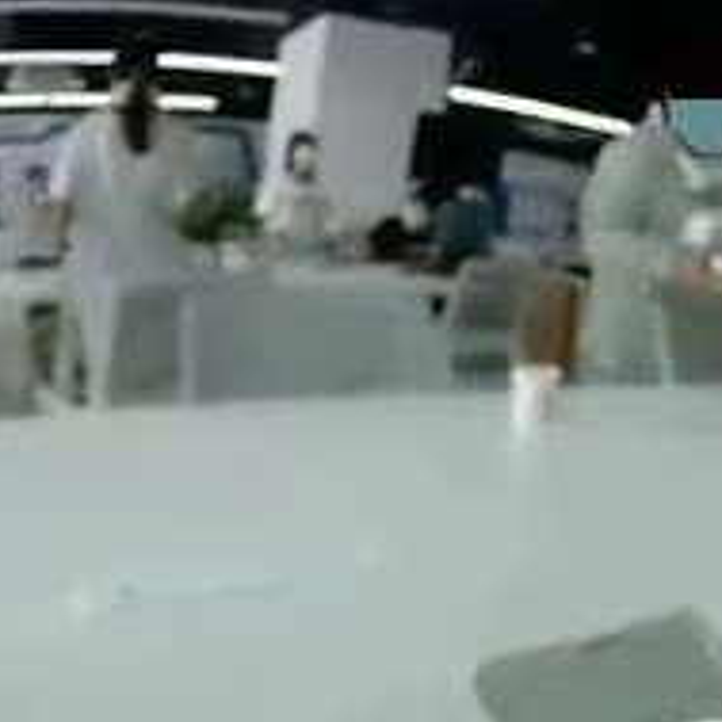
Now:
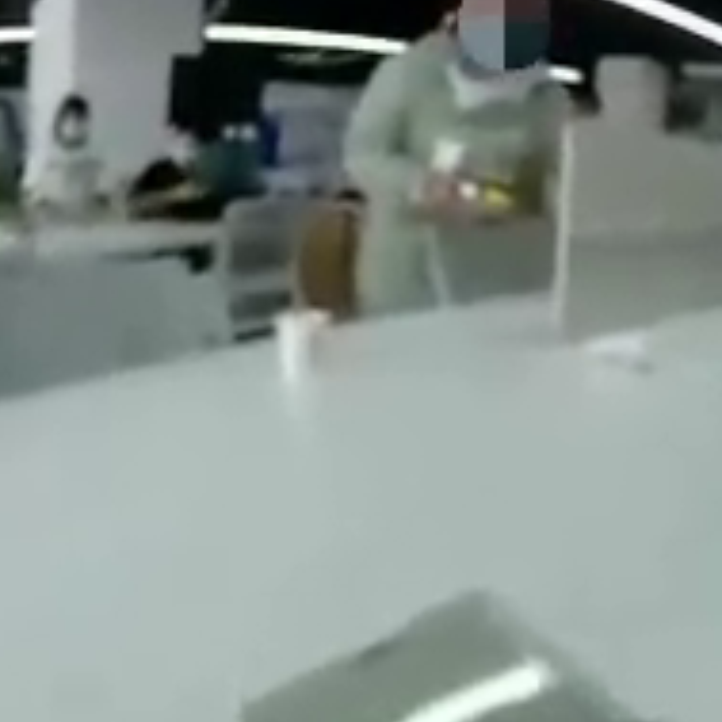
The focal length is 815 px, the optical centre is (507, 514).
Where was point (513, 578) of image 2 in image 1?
[718, 605]
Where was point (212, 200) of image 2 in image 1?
[443, 257]
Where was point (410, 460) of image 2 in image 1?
[628, 511]
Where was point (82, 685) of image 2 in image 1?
[309, 643]
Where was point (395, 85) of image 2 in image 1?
[626, 165]
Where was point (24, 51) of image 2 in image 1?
[269, 85]
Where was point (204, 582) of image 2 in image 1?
[431, 580]
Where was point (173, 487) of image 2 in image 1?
[406, 499]
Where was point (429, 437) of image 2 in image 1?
[647, 495]
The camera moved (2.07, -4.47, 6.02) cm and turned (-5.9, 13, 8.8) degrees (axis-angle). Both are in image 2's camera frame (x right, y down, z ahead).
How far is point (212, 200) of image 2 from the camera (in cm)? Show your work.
Same point in image 1: (443, 257)
Lens distortion: too large to triangulate
Depth by eye ≈ 352.3 cm
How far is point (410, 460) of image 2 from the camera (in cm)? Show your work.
Same point in image 1: (628, 511)
Lens distortion: small
Corrected for the turn = (628, 511) rotated by (5.9, -13, -8.8) degrees = (434, 423)
Parallax in y = 423 − 460 = -37 px
Pixels from centre = 423 − 514 = -91 px
Depth = (focal length × move down − pixels from centre × move ahead) / parallax = (815 × (-4.47) − (-91) × 6.02) / (-37) = (-3643.05 − (-547.82)) / (-37) = -3095.23 / (-37) = 83.7 cm
